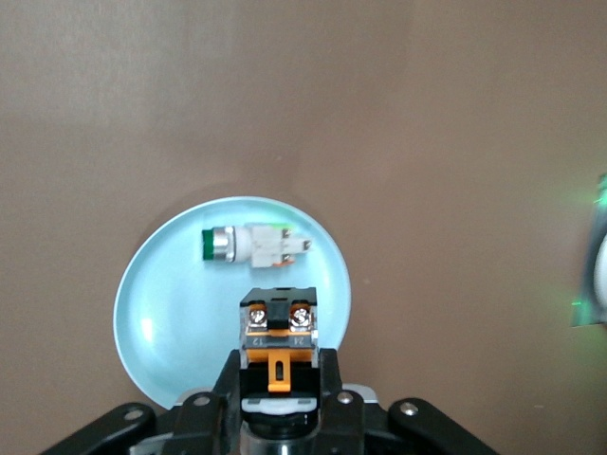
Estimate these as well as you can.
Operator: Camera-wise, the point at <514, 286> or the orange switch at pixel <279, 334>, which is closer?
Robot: the orange switch at pixel <279, 334>
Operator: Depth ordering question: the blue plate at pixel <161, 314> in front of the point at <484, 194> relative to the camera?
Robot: yes
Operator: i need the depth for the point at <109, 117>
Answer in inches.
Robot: 9.9 in
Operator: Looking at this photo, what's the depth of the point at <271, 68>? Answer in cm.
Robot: 28.3 cm
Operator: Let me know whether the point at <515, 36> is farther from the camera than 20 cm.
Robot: yes
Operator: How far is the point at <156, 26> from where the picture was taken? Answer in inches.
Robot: 9.9 in
